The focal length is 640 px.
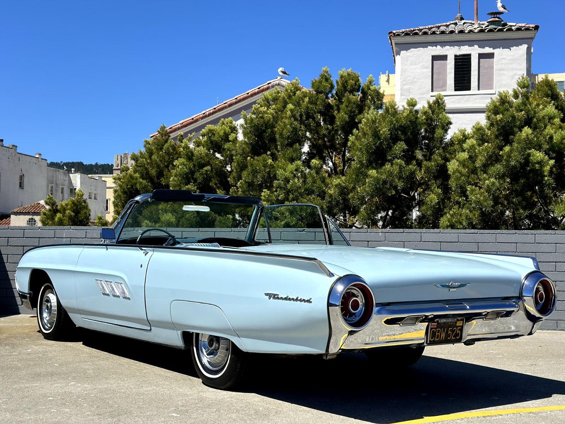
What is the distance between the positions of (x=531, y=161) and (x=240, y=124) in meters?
6.34

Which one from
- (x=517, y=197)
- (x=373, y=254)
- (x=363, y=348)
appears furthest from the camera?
(x=517, y=197)

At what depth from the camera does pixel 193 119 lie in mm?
22750

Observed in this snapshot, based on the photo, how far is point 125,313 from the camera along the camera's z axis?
17.3 ft

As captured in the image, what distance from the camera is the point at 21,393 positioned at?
453 centimetres

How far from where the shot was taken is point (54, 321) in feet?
21.5

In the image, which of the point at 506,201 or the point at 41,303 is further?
the point at 506,201

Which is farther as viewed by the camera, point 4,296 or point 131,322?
point 4,296

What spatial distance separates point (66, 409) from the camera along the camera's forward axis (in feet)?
13.6

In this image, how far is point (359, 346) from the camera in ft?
12.6

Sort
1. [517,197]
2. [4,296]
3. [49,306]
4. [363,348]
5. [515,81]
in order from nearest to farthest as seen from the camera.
1. [363,348]
2. [49,306]
3. [4,296]
4. [517,197]
5. [515,81]

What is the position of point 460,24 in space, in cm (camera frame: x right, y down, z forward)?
(571, -601, 2053)

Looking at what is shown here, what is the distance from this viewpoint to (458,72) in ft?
64.4

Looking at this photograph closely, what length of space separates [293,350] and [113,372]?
6.51 feet

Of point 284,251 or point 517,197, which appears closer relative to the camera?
point 284,251

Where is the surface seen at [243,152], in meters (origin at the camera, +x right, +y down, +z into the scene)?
(-0.87, -1.32, 14.17)

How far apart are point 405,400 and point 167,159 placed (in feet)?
45.4

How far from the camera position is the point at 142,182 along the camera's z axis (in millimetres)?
17016

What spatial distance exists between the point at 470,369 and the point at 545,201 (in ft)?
20.8

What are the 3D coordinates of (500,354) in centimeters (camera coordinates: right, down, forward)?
(224, 147, 659)

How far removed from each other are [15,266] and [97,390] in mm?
5176

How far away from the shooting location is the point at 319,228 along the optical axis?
640cm

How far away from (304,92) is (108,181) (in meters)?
61.9
